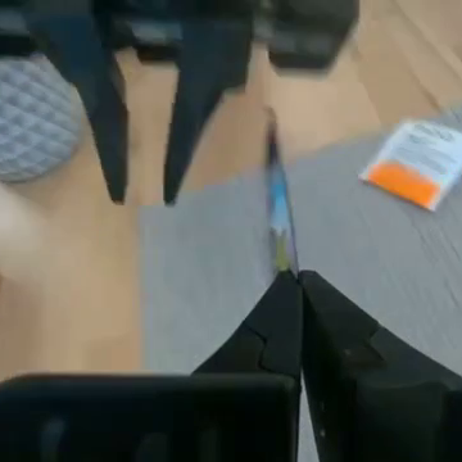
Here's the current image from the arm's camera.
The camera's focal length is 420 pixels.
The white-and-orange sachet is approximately 7.2 centimeters in width.
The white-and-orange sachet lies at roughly 34.5 centimeters from the camera.
